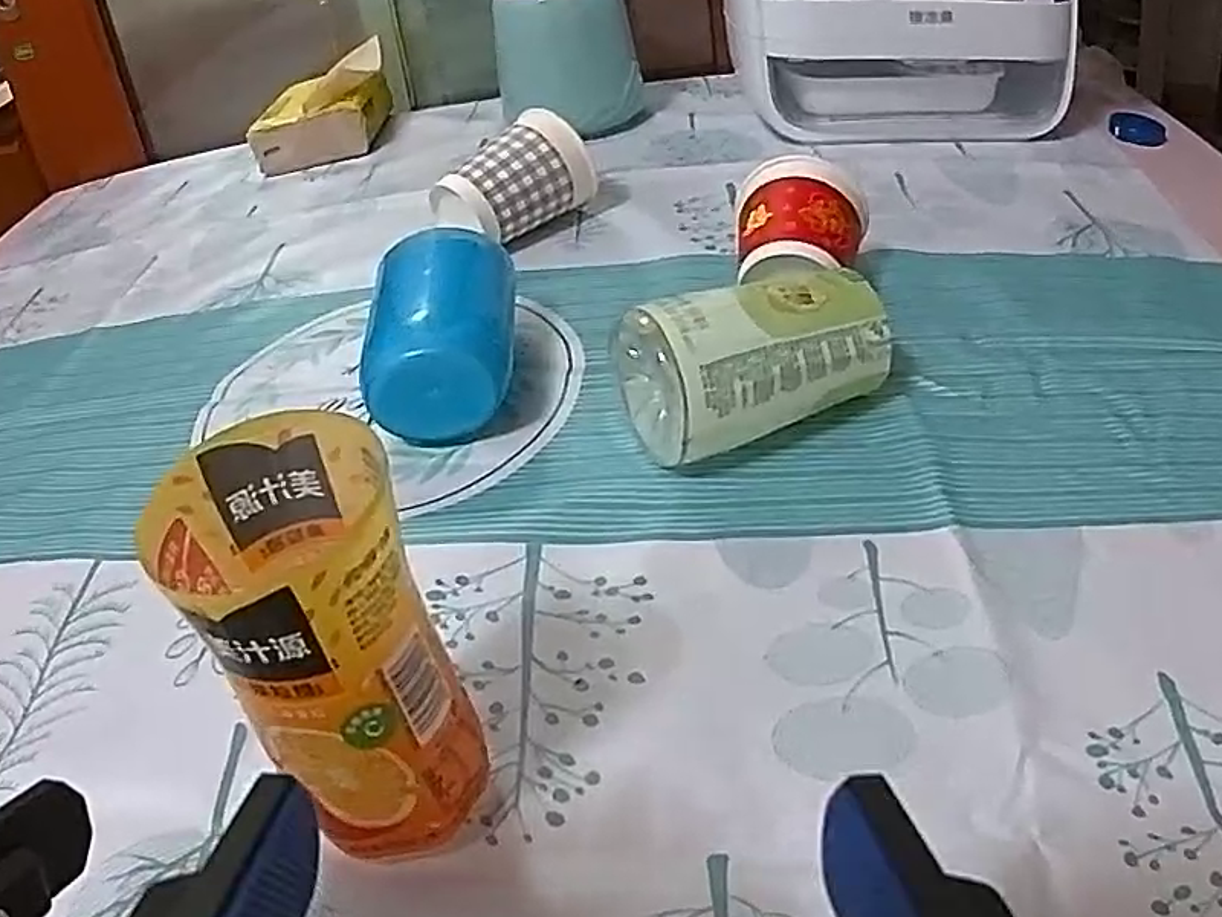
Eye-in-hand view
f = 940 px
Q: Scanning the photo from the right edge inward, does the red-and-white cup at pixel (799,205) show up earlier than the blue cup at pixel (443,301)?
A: yes
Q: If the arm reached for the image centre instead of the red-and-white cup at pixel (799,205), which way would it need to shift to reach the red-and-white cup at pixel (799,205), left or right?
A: right
